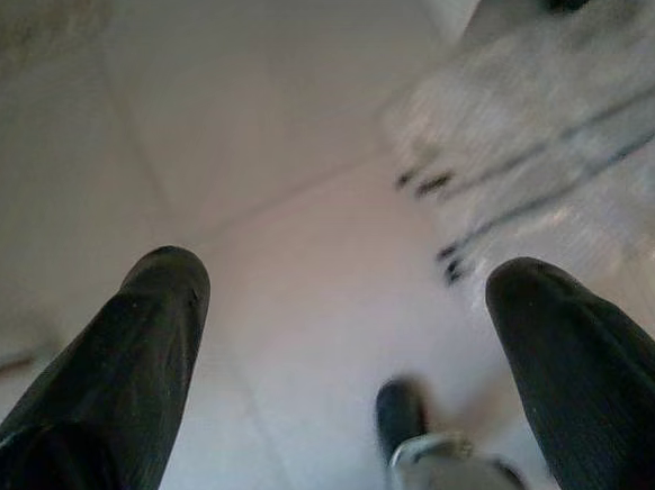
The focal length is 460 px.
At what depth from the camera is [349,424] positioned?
2.072 feet

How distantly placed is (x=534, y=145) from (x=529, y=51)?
0.14m

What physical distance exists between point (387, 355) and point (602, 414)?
1.923ft

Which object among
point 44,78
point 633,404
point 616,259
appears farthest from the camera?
point 44,78

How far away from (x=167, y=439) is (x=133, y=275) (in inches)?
1.19

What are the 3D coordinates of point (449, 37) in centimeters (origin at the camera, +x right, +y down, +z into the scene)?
(17.8, -30.2, 66.4)

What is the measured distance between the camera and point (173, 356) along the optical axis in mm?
78

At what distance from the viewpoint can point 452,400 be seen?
0.62 m

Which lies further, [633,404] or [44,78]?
[44,78]

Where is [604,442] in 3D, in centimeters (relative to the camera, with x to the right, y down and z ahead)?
(4.0, 2.8, 6.5)

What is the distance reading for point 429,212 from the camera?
25.13 inches

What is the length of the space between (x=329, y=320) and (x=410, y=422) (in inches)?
6.74

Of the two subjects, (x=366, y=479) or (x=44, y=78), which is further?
(x=44, y=78)

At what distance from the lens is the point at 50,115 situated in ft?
2.73

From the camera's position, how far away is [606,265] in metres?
0.62

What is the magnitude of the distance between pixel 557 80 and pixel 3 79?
96.1cm

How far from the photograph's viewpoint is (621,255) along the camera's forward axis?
2.033 ft

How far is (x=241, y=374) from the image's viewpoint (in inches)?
25.59

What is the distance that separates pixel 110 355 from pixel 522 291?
0.247 ft

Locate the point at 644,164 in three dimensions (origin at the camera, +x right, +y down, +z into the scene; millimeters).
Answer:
(436, -111, 626)

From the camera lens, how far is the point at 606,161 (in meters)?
0.63

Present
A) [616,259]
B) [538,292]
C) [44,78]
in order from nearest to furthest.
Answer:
[538,292] < [616,259] < [44,78]

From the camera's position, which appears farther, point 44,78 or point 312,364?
point 44,78
